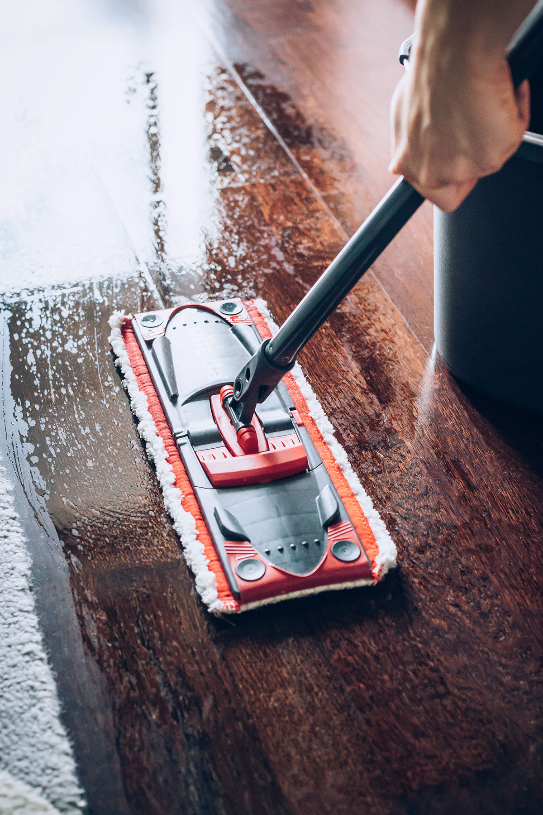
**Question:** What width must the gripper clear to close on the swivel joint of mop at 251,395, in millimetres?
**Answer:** That'd be about 42 millimetres.

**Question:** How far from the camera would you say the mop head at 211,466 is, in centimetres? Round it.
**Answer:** That's 92 centimetres.

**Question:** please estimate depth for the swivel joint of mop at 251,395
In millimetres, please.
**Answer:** Depth: 927 millimetres.

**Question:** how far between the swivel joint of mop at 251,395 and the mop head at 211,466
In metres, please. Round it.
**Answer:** 0.08 metres or so.

